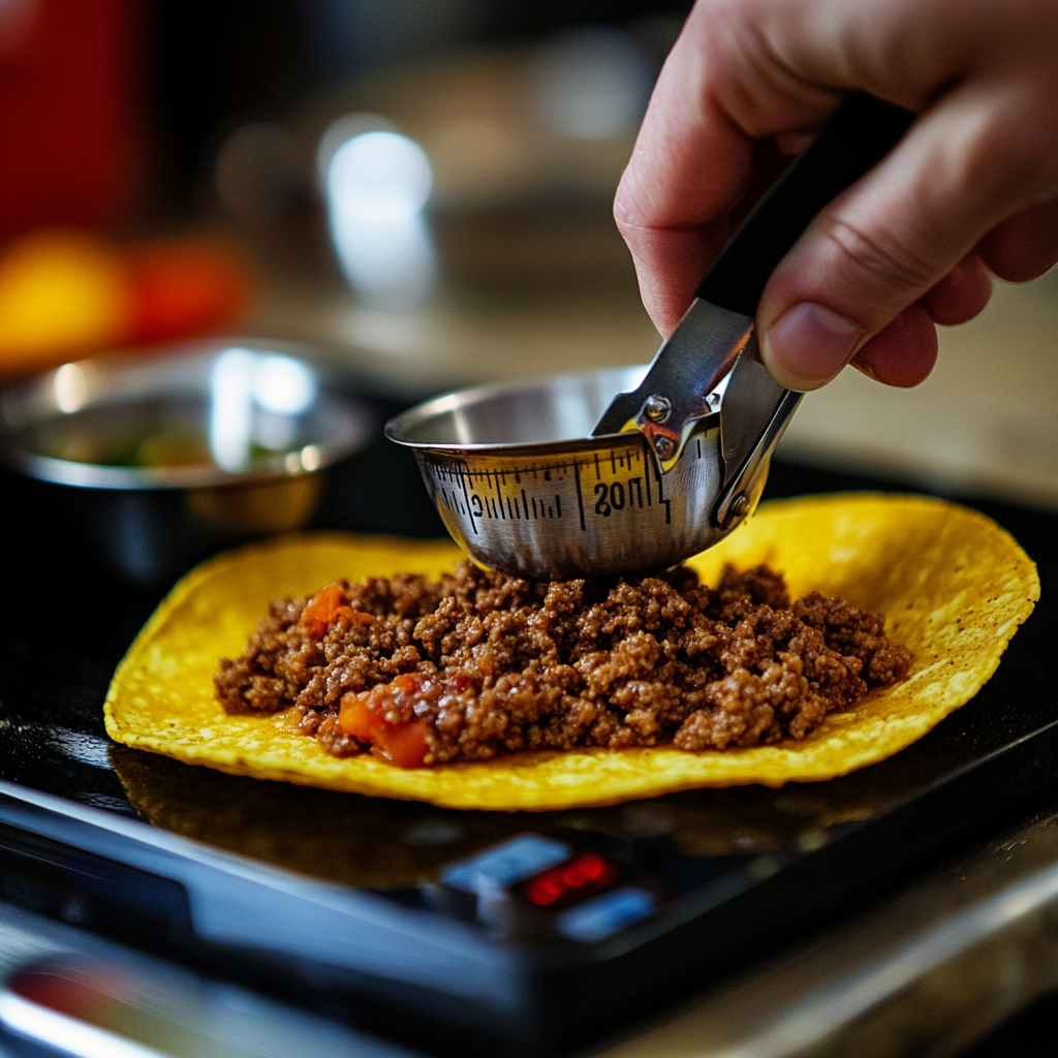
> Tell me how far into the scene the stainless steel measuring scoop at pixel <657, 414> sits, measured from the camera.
About 305 mm.
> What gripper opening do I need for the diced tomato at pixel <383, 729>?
About 16 mm.
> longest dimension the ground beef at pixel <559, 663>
About 110 mm.
